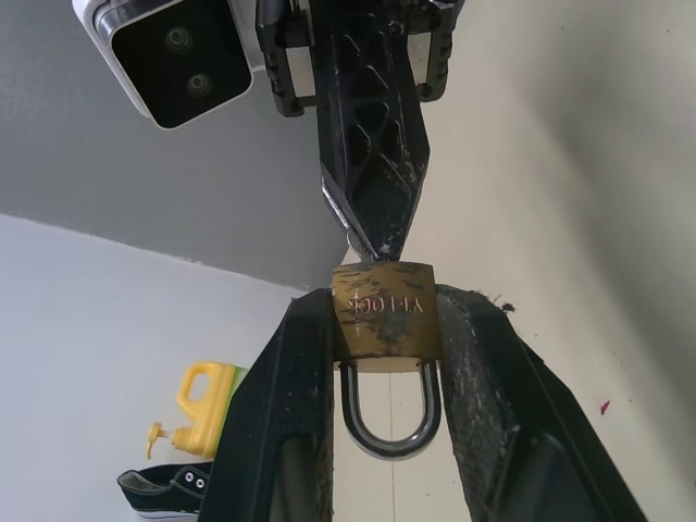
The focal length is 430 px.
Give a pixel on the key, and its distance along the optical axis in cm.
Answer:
(357,245), 11.4 cm

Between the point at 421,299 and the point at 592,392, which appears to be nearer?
the point at 421,299

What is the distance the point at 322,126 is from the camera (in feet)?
0.383

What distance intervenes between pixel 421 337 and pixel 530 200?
0.650 feet

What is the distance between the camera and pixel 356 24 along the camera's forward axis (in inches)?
4.59

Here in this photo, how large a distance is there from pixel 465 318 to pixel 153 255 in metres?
0.887

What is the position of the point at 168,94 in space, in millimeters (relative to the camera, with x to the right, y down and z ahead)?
(-57, -55, 136)

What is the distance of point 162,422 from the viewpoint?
0.650 metres

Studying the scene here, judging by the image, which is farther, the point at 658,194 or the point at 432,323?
the point at 658,194

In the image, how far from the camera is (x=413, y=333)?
89 millimetres

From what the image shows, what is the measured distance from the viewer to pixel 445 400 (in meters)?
0.091

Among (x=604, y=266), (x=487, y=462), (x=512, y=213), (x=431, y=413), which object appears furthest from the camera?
(x=512, y=213)

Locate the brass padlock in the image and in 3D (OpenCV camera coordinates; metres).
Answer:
(383, 317), at (0.008, 0.011, 0.091)

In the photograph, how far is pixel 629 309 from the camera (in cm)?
16.8

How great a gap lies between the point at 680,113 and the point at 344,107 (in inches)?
5.79

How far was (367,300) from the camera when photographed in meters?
0.092

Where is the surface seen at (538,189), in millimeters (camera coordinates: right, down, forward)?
(113, -44, 249)

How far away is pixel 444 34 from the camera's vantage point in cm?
13.3

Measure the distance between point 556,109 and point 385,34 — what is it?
0.180m
